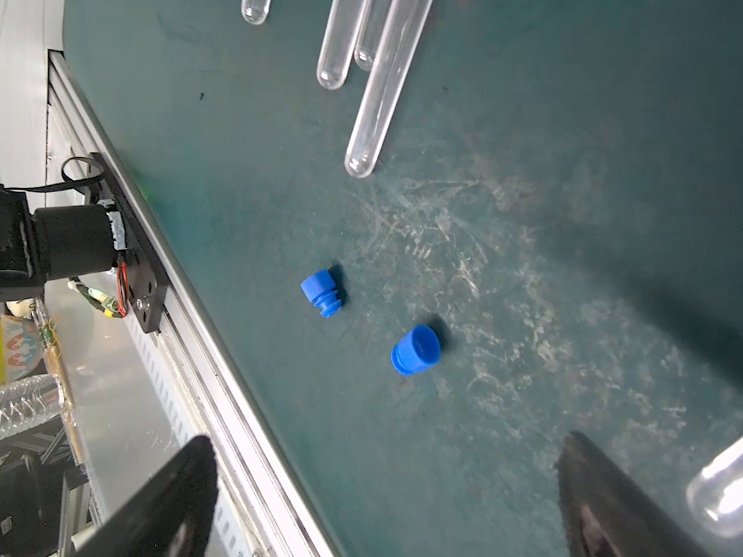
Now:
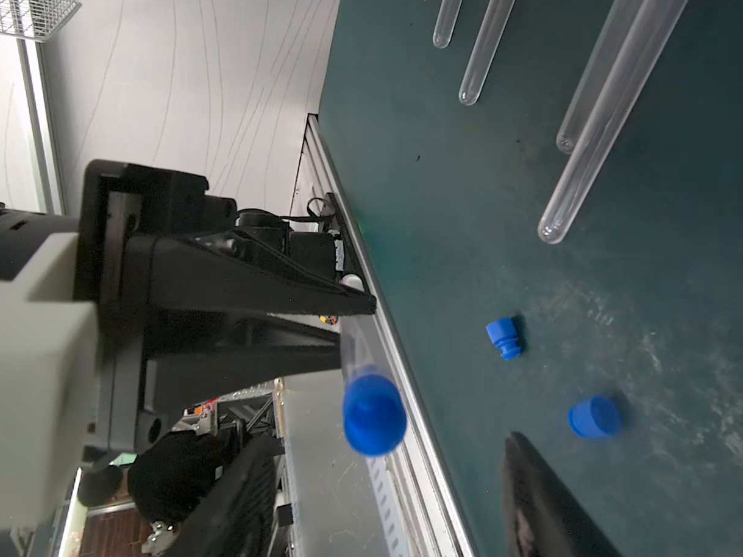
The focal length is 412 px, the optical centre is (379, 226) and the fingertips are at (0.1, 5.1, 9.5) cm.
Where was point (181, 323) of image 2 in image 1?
out of view
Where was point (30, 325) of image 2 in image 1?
out of view
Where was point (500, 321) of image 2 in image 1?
[316, 275]
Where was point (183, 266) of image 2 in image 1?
out of view
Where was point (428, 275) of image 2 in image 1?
[233, 237]
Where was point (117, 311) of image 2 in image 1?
out of view
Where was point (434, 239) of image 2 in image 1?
[234, 193]
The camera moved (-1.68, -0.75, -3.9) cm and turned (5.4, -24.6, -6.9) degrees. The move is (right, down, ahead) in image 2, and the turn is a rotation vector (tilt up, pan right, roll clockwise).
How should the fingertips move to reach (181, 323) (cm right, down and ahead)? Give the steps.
Match in image 1: out of view, so can't triangulate
Depth by eye ≈ 15.3 cm
Right of the camera ≈ -7.4 cm
Down from the camera ≈ 3.4 cm
Offset = (right, down, depth) − fingertips = (-7.4, 3.4, 15.3) − (0.1, 5.1, 9.5) = (-7.5, -1.7, 5.8) cm
Would closing now pinch that exact spot? no
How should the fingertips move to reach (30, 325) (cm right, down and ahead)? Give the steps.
Match in image 1: out of view, so can't triangulate
Depth by eye ≈ 8.2 cm
Right of the camera ≈ -7.0 cm
Down from the camera ≈ 1.8 cm
Offset = (right, down, depth) − fingertips = (-7.0, 1.8, 8.2) − (0.1, 5.1, 9.5) = (-7.1, -3.3, -1.3) cm
Would closing now pinch that exact spot? no
